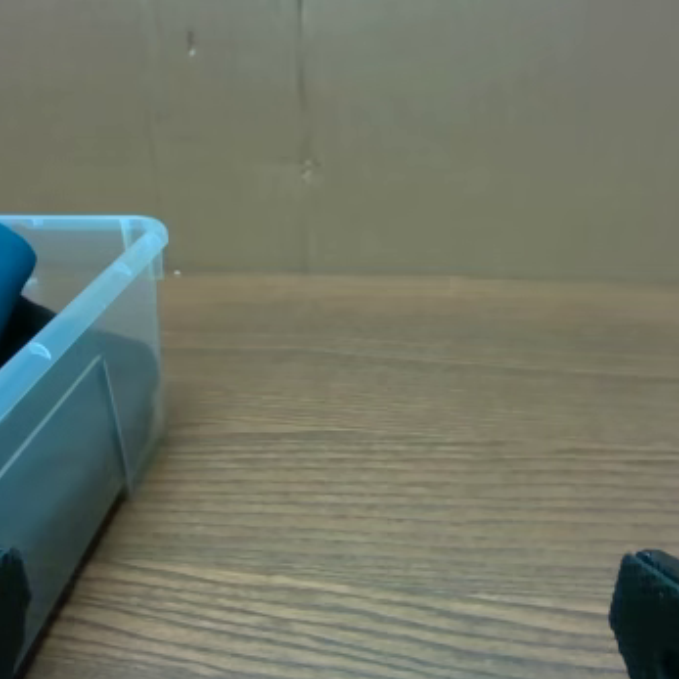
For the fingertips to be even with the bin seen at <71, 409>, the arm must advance 6.6 inches.
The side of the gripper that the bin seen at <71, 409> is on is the left.
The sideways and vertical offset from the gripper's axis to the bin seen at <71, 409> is 4.3 inches left and 2.7 inches down.
